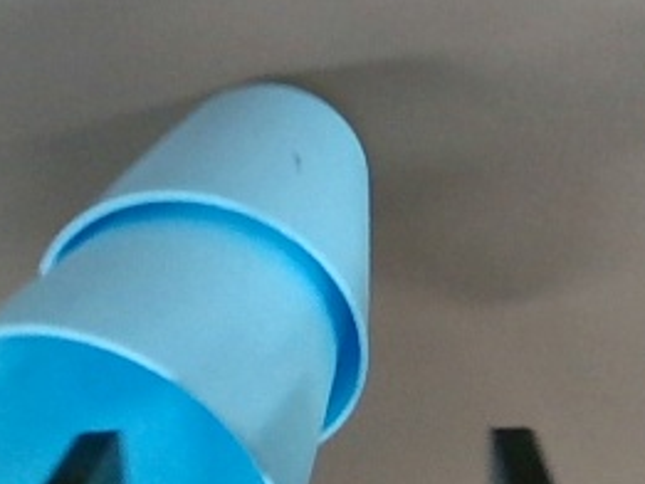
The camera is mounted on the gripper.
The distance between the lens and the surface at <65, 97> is 28.6cm.
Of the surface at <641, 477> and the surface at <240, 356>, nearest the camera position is the surface at <240, 356>.
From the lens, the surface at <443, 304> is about 30.9cm away.
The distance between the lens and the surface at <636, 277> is 29.1cm.
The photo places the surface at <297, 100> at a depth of 26.4cm.
